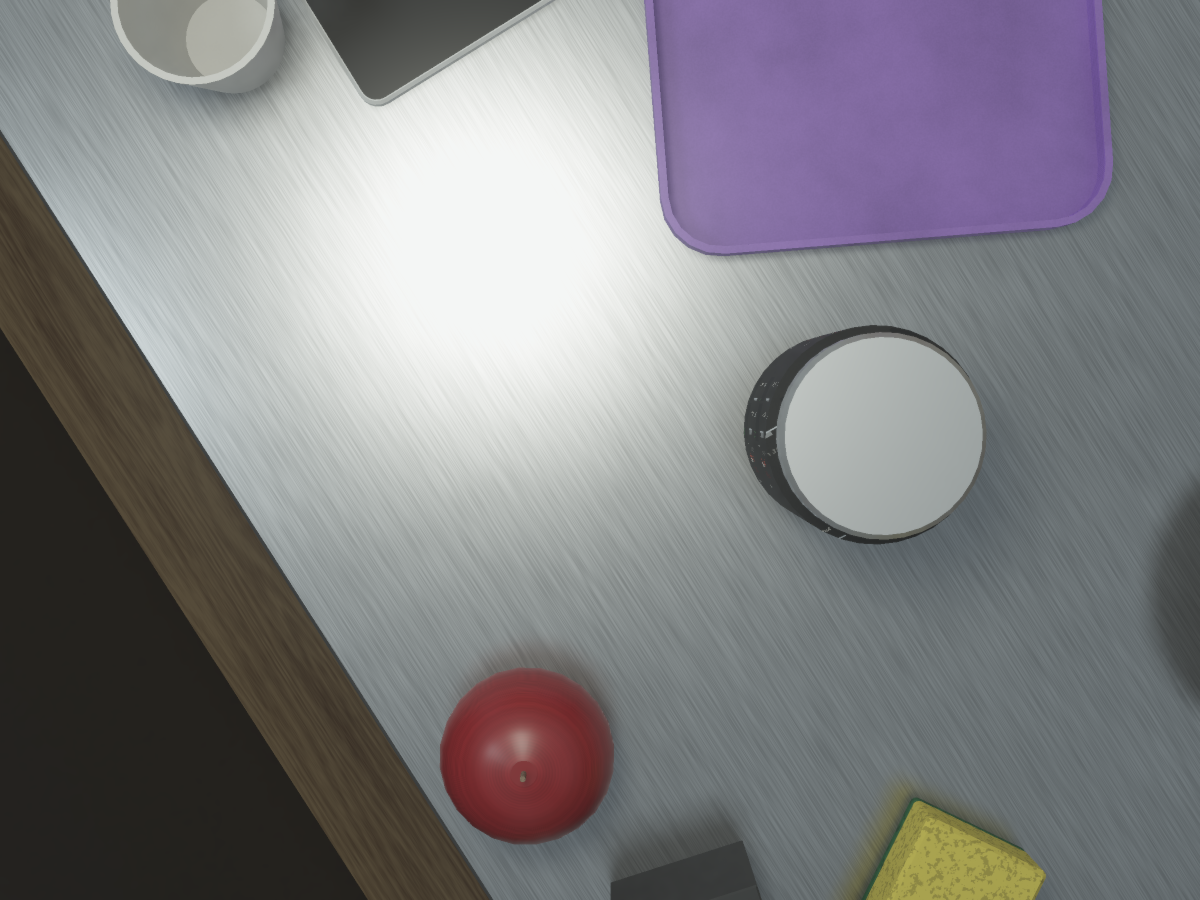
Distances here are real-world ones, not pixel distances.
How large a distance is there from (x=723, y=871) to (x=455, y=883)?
977 millimetres

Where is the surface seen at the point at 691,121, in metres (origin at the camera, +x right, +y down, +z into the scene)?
(0.043, -0.153, 0.781)

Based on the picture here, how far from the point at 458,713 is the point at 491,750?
2.8 cm

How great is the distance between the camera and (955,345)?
0.788 m

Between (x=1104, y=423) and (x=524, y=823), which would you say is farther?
(x=1104, y=423)

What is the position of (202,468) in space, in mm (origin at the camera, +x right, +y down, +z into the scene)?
(-395, 18, 1666)

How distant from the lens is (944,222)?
2.569ft

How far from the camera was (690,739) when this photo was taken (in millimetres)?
794

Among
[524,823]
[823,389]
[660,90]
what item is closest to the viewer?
[823,389]

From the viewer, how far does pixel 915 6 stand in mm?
780

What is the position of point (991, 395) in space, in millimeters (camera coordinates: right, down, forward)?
(184, -26, 789)

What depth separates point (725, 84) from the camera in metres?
0.781

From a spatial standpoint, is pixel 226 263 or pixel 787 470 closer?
pixel 787 470

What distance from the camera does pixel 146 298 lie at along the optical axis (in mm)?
787

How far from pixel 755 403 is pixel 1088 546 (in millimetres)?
181

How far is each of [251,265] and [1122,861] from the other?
0.499 meters

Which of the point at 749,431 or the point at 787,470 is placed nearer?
the point at 787,470

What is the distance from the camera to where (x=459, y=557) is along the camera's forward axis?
0.791m

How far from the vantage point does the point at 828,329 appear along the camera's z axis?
2.584 feet

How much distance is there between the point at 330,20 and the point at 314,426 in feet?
0.617

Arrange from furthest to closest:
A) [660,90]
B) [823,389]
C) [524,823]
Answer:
1. [660,90]
2. [524,823]
3. [823,389]

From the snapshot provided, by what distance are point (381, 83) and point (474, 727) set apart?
0.298m

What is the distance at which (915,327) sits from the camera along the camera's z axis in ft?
2.584
